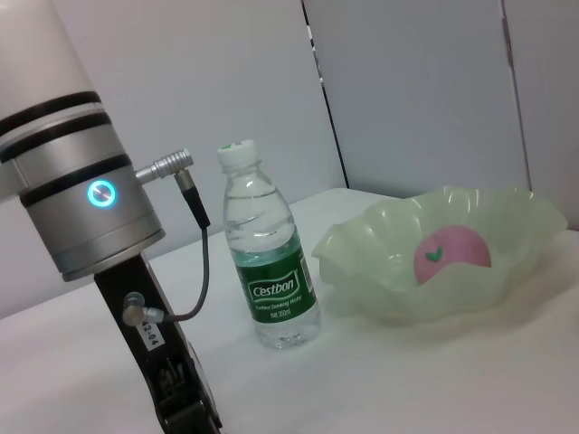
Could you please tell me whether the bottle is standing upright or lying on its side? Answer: Standing upright
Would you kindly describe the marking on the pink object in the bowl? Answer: A green heart-like shape
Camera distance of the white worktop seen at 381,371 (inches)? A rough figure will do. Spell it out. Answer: Sixteen inches.
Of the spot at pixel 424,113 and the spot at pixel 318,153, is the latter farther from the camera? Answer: Yes.
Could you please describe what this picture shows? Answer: A silver and black robot arm or gripper is seen over a white table holding a clear plastic water bottle with a green label and a pale green wavy-edged bowl with a pink object in it.
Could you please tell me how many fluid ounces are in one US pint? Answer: 16 US fluid ounces
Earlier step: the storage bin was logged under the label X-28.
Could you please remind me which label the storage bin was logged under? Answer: X-28
